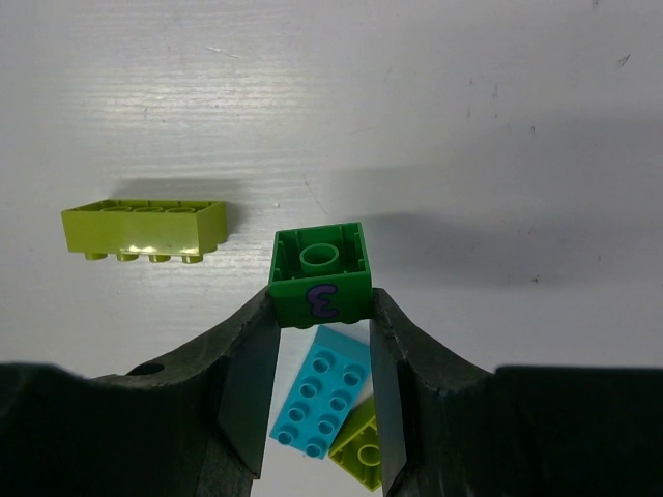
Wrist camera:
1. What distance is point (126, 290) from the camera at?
I'd estimate 22.0 centimeters.
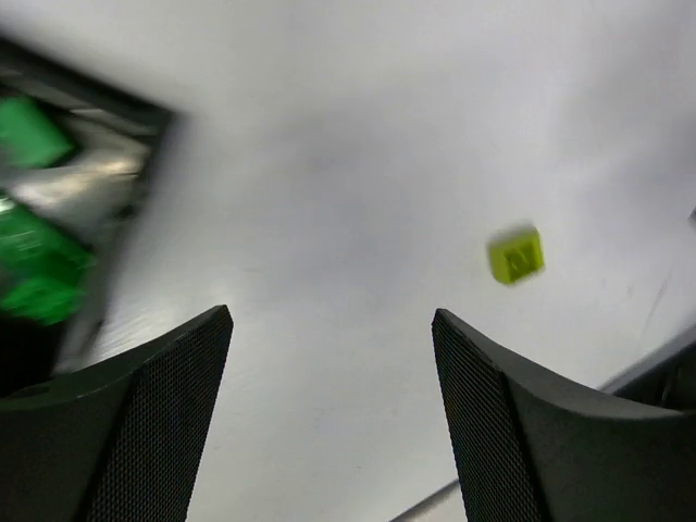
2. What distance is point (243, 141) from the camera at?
I'd estimate 27.5 centimeters.
